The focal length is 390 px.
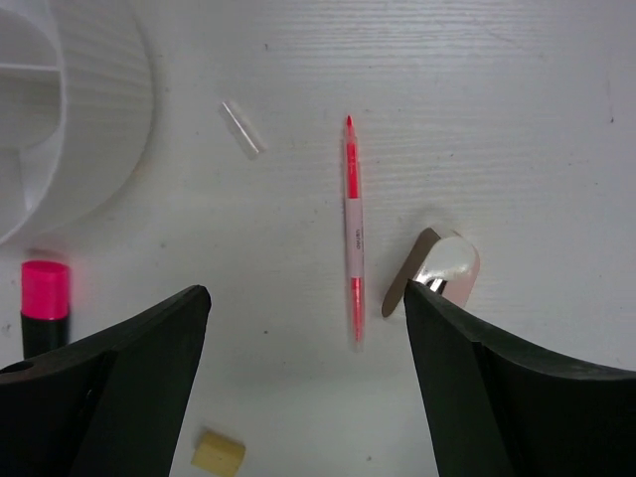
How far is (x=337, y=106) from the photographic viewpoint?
21.6 centimetres

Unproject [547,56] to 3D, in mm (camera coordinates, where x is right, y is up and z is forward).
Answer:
(121, 99, 207)

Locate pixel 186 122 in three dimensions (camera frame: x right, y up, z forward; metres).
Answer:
(-0.075, 0.067, 0.219)

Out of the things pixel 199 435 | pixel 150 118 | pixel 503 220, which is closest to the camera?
pixel 150 118

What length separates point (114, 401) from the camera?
82 mm

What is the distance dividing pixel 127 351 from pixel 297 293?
0.538ft

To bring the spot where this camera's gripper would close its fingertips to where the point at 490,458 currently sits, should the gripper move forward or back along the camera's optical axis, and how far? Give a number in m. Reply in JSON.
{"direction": "back", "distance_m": 0.074}

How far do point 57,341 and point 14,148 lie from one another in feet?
0.419

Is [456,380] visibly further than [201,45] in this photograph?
No

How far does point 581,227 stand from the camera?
233 millimetres

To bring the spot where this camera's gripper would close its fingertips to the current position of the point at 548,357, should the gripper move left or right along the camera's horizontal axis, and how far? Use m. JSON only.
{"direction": "right", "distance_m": 0.050}

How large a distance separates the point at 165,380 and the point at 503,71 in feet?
0.712

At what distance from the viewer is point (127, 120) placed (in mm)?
173

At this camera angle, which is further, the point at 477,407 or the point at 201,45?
the point at 201,45

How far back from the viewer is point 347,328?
25.5 centimetres

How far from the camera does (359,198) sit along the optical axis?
22.8 centimetres

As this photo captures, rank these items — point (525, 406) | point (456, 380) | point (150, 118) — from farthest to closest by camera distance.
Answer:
1. point (150, 118)
2. point (456, 380)
3. point (525, 406)

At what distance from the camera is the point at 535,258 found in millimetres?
239

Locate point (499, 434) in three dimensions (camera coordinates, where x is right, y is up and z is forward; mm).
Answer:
(32, -35, 70)

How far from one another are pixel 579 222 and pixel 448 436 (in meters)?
0.191

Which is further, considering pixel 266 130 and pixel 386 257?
pixel 386 257

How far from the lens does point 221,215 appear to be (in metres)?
0.235

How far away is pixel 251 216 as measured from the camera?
23.4 centimetres

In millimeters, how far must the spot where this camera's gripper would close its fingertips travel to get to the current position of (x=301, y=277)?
96

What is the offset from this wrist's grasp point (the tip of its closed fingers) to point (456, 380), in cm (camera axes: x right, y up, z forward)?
(3.7, -1.4, -5.7)

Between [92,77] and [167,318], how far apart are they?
0.312ft

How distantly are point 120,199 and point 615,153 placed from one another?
28.8cm
